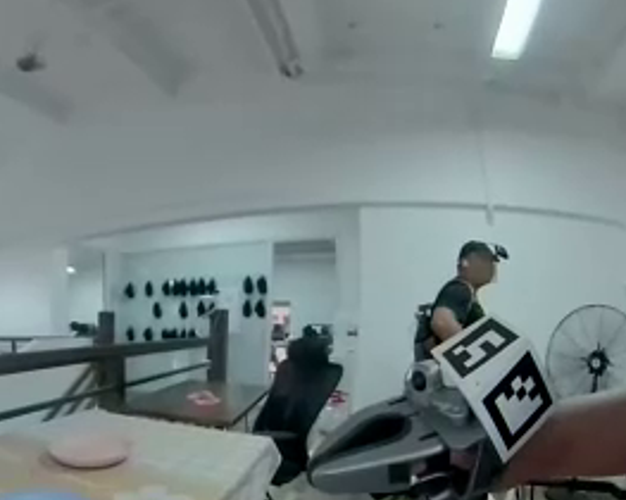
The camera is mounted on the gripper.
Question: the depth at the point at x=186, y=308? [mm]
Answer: 4950

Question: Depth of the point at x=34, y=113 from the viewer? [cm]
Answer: 332.2

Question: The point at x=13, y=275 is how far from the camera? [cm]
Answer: 357.4

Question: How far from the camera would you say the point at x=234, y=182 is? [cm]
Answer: 353.7

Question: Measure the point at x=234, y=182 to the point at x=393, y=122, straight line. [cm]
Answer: 149.5

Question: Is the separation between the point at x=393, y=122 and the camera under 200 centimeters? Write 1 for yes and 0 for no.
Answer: 0

